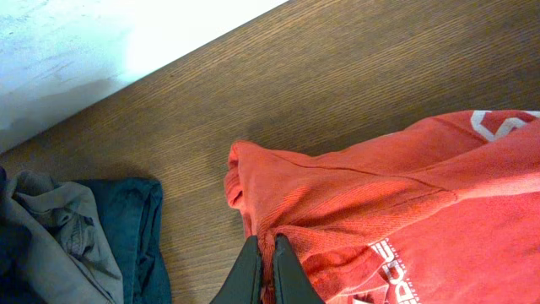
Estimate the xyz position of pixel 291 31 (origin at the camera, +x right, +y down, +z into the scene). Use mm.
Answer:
(21, -122, 276)

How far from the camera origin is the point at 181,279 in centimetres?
30.1

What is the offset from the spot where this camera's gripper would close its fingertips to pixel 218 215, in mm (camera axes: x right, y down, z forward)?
(-55, 33, 196)

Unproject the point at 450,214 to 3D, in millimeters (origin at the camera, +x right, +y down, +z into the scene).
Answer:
(142, 49, 215)

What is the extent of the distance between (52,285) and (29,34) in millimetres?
208

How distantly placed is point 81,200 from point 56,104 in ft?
0.437

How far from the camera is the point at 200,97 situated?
11.91 inches

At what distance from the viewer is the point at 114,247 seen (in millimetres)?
269

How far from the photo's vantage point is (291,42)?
0.276 metres

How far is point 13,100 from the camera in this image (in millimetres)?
287

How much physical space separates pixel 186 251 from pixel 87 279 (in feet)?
0.303

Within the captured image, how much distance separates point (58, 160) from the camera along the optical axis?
0.358m

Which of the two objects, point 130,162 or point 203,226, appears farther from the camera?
point 130,162

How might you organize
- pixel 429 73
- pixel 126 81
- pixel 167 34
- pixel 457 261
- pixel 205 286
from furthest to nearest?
1. pixel 126 81
2. pixel 205 286
3. pixel 167 34
4. pixel 429 73
5. pixel 457 261

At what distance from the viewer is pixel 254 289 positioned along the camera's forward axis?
0.201 feet

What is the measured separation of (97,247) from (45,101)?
7.05 inches

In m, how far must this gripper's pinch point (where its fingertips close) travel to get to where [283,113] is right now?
0.195

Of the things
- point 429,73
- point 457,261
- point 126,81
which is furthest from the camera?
point 126,81

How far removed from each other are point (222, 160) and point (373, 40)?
0.189 meters

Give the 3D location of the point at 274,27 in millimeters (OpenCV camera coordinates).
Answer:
(4, -129, 281)

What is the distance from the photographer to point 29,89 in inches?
10.96

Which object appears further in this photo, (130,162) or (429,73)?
(130,162)

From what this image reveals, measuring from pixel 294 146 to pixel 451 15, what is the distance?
18.0 cm

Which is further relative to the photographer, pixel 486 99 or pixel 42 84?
pixel 42 84

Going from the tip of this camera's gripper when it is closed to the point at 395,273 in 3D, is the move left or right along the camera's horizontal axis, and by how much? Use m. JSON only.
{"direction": "right", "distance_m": 0.105}

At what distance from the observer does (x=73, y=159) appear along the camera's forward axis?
351 mm

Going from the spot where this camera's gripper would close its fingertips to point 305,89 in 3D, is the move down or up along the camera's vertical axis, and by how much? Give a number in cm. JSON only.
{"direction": "up", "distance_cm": 9.6}
